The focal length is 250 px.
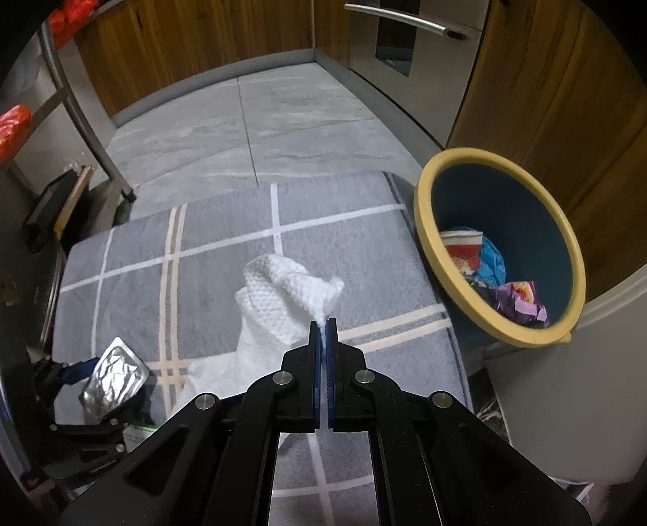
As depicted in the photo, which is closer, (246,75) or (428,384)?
(428,384)

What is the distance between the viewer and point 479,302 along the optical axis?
172 millimetres

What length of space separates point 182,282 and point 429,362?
0.792 ft

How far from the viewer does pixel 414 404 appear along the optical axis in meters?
0.07

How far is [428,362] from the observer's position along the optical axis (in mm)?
183

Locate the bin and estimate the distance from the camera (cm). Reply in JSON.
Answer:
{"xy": [501, 258], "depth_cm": 33.1}

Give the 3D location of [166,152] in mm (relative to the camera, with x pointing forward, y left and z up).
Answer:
(689, 558, 411)

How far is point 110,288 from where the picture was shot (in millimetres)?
218

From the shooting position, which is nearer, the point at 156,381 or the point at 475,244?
the point at 156,381

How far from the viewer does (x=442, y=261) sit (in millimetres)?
188

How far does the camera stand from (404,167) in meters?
0.61

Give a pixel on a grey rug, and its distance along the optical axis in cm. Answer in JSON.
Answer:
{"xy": [226, 258], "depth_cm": 23.3}

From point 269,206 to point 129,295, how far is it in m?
0.19

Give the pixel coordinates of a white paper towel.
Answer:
[280,299]

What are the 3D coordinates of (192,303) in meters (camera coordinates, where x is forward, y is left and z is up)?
(0.213, 0.125, -0.034)

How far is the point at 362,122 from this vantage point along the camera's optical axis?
0.71 metres

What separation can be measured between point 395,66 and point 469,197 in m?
0.48

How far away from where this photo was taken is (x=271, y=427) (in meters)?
0.06

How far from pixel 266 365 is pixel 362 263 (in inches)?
4.78

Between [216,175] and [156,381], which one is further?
[216,175]
